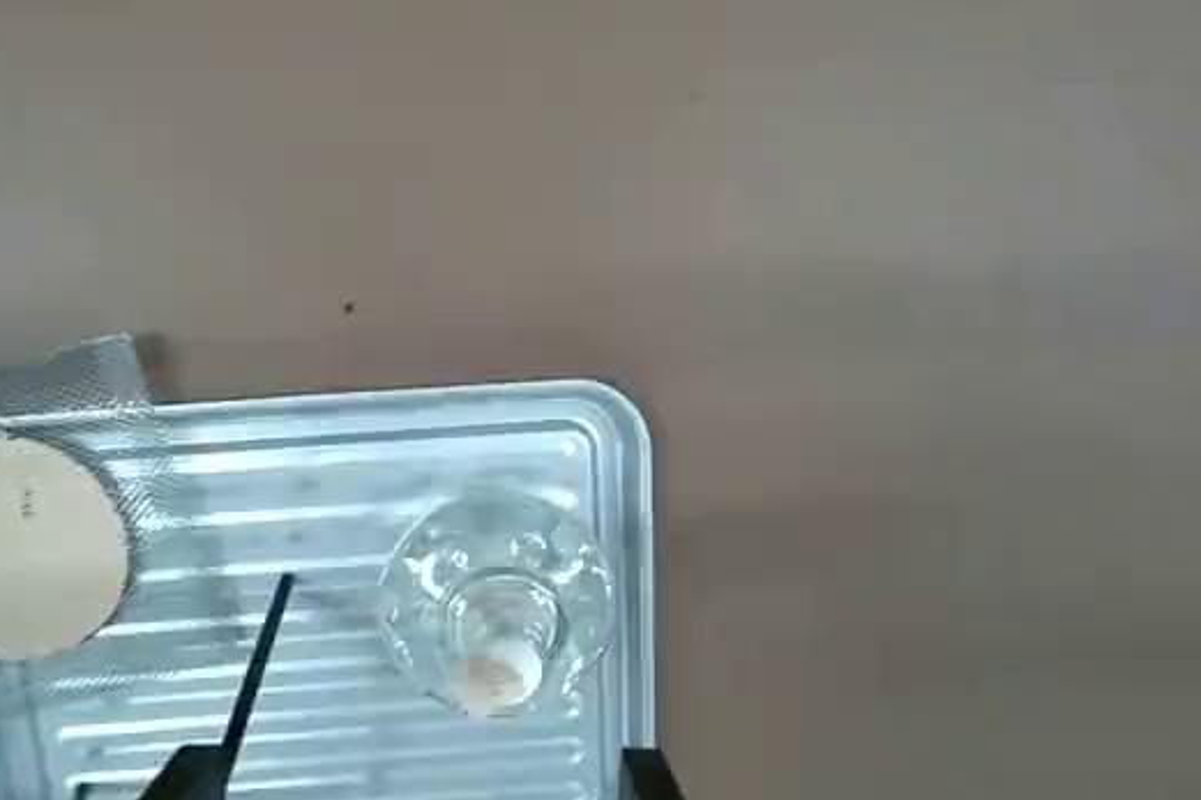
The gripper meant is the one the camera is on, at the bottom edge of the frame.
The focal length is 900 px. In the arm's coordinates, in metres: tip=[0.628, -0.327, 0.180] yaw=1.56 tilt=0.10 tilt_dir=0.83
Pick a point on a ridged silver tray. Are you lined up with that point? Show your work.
Ridged silver tray: pixel (307, 487)
Going straight down, the gripper lands at: (420, 530)
Gap right in the image ≈ -0.041 m
Gap up in the image ≈ 0.018 m
Image right, in the arm's axes = (cos(yaw), sin(yaw)) = (cos(1.56), sin(1.56)) = (0.011, 1.000)
Image up, in the arm's axes = (-sin(yaw), cos(yaw)) = (-1.000, 0.011)
Move = gap right × image right + gap up × image up = -0.041 × (0.011, 1.000) + 0.018 × (-1.000, 0.011) = (-0.018, -0.041) m
Goal = tip + move = (0.628, -0.327) + (-0.018, -0.041) = (0.610, -0.368) m
Distance to move = √((-0.018)² + (-0.041)²) = 0.045 m
Lined up (within 0.02 m)? 0.045 ≥ 0.02, so no
